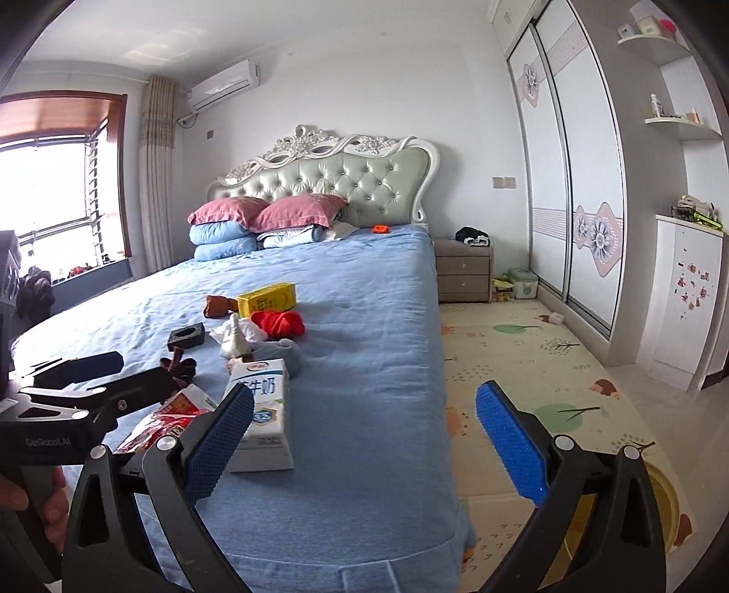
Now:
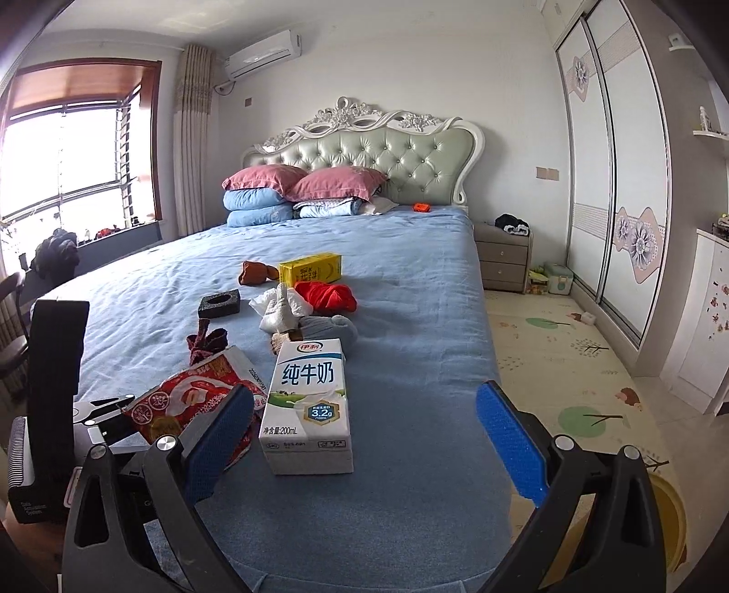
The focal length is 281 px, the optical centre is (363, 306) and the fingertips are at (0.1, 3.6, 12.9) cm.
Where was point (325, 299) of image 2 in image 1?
[277, 326]
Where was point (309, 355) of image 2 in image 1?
[256, 373]
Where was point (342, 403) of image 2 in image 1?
[280, 408]
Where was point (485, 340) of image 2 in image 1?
[426, 349]
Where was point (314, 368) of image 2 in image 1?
[259, 383]
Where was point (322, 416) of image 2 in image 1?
[262, 419]
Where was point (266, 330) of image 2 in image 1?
[225, 356]
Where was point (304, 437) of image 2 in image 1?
[247, 436]
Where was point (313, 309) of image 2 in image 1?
[267, 335]
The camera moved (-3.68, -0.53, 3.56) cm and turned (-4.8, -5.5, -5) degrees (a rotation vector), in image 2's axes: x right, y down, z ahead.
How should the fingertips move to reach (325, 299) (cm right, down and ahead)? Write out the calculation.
Same point in image 1: (277, 326)
Lens distortion: too large to triangulate
Depth ≈ 36.1 cm
Right of the camera = (x - centre x) * depth / focal length = (325 - 363) * 36.1 / 281 = -4.9 cm
Down from the camera = (y - centre y) * depth / focal length = (299 - 306) * 36.1 / 281 = -0.9 cm
From the fingertips = (right, down, depth) - fingertips = (-4.9, -0.9, 36.1) - (0.1, 3.6, 12.9) = (-5.0, -4.5, 23.2) cm
Between the fingers? no
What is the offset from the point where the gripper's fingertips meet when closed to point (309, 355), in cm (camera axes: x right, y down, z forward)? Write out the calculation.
Same point in image 1: (256, 373)
Lens distortion: too large to triangulate
Depth ≈ 21.4 cm
Right of the camera = (x - centre x) * depth / focal length = (309 - 363) * 21.4 / 281 = -4.1 cm
Down from the camera = (y - centre y) * depth / focal length = (355 - 306) * 21.4 / 281 = 3.7 cm
From the fingertips = (right, down, depth) - fingertips = (-4.1, 3.7, 21.4) - (0.1, 3.6, 12.9) = (-4.2, 0.1, 8.5) cm
Between the fingers? no
